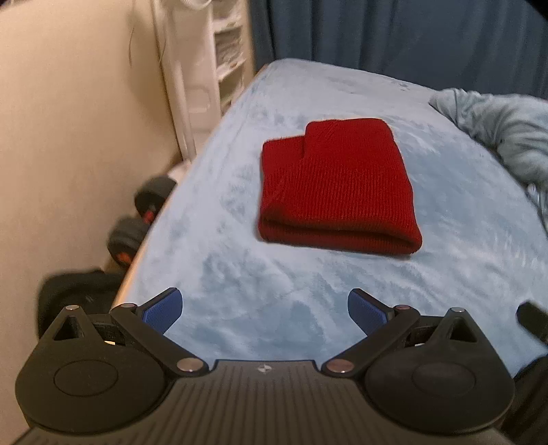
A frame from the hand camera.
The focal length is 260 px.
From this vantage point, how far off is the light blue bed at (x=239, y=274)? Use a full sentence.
Relative to the camera, the light blue bed at (x=239, y=274) sits at a depth of 33.7 centimetres.

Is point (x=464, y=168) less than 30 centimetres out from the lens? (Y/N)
N.

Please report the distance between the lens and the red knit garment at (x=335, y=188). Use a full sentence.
Seen from the camera, the red knit garment at (x=335, y=188) lies at a depth of 36.4 centimetres.

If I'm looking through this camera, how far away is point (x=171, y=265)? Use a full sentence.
The image puts point (x=171, y=265) at a depth of 34.5 centimetres.

